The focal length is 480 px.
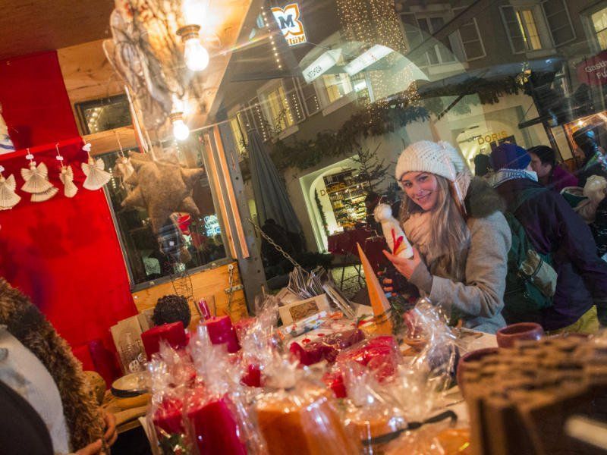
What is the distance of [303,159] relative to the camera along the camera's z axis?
3.33 meters

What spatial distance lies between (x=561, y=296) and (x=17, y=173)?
333 cm

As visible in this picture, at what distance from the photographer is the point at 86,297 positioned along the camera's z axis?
3346mm

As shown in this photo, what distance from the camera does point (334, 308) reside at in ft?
8.99

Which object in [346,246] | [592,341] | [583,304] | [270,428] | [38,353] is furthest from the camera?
[346,246]

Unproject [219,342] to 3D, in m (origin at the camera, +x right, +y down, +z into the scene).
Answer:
(-0.36, 0.50, 2.06)

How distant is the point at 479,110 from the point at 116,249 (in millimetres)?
2603

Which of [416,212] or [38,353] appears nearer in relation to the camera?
[38,353]

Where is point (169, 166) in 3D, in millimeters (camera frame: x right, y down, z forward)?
(-881, -402, 3137)

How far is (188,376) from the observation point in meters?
1.44

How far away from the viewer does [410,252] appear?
2254 mm

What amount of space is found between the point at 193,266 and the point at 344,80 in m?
1.76

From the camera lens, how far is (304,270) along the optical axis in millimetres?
3234

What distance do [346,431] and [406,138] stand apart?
1.70 m

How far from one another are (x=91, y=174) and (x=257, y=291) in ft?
4.68

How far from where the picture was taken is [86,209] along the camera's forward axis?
338 cm

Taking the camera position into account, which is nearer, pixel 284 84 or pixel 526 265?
pixel 526 265

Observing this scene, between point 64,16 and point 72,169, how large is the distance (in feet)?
3.25

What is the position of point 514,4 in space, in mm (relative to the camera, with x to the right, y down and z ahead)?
(839, -890, 1899)

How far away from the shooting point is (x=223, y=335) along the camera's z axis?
2.08 m

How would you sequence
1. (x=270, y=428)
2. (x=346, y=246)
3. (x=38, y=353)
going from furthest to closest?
(x=346, y=246)
(x=38, y=353)
(x=270, y=428)

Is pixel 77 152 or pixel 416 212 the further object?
pixel 77 152

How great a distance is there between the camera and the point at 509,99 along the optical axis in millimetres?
1892
